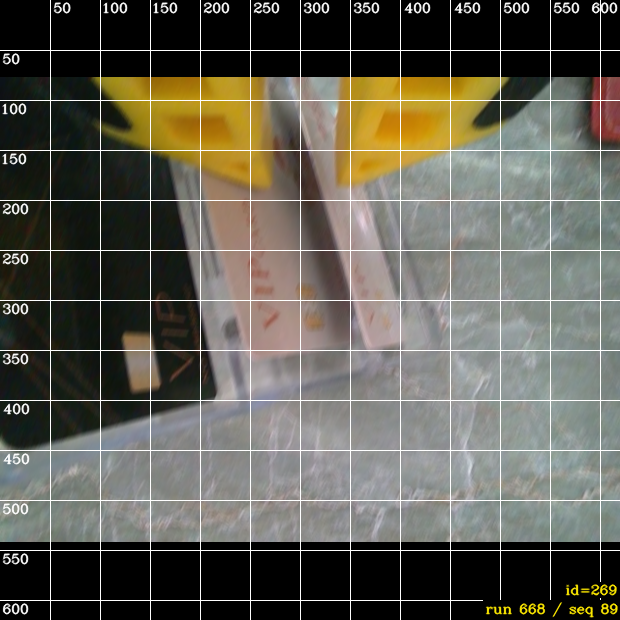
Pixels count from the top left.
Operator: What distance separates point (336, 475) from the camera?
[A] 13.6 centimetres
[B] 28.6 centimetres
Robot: [A] 13.6 centimetres
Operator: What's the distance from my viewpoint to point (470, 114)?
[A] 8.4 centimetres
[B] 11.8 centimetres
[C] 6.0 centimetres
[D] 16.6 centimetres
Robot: [C] 6.0 centimetres
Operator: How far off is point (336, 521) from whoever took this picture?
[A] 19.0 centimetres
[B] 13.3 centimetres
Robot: [B] 13.3 centimetres
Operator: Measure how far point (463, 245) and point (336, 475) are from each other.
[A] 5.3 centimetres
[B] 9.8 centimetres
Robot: [B] 9.8 centimetres
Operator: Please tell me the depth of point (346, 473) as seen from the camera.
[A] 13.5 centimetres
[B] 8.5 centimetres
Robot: [A] 13.5 centimetres
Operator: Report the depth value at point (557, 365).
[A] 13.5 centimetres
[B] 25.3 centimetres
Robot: [A] 13.5 centimetres
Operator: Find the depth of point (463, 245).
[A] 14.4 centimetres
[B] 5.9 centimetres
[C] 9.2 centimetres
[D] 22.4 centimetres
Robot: [A] 14.4 centimetres
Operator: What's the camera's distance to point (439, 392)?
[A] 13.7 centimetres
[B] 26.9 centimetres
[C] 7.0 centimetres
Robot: [A] 13.7 centimetres
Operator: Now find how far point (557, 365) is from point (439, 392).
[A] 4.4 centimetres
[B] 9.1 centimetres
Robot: [A] 4.4 centimetres
